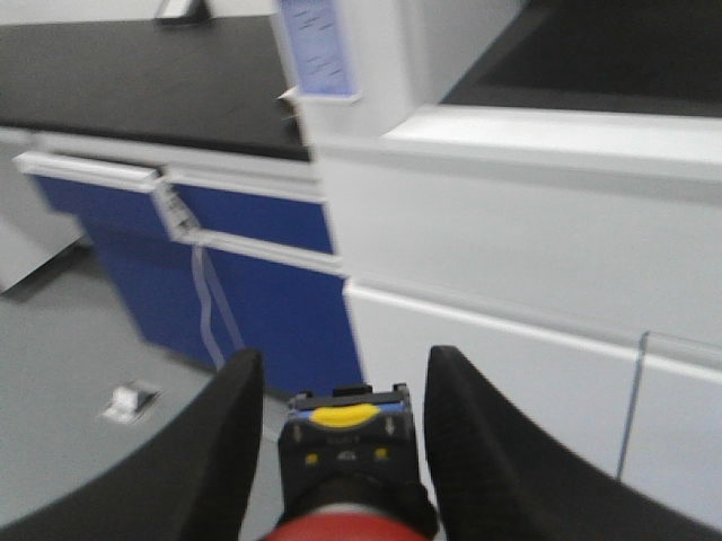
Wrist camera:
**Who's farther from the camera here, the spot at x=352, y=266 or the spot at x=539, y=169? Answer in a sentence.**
I think the spot at x=352, y=266.

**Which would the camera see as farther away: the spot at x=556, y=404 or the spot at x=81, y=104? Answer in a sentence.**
The spot at x=81, y=104 is deeper.

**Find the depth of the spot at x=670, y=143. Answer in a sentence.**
It's 46.5 cm away.

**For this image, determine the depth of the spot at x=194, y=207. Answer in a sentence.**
I'd say 99.5 cm.

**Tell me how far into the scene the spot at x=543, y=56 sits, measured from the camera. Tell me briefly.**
72.0 cm.

